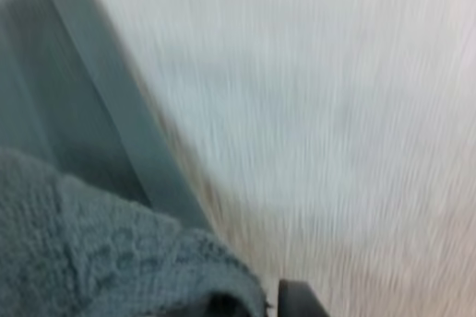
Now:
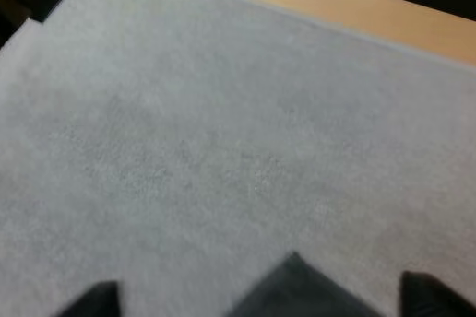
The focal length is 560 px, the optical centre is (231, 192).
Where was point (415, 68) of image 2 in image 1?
out of view
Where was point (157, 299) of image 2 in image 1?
out of view
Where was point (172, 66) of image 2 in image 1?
out of view
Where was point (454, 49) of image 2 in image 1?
out of view
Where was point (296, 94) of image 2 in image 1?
out of view
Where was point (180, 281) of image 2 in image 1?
out of view
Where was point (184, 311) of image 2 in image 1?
out of view
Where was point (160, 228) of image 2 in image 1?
out of view
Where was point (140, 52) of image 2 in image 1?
out of view
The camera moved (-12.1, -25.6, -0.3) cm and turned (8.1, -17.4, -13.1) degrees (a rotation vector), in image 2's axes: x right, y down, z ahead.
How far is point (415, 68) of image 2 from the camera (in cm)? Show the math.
In image 1: out of view, so can't triangulate
Depth by eye: about 44.3 cm
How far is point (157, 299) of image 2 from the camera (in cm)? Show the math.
In image 1: out of view, so can't triangulate
Depth by eye: about 42.3 cm
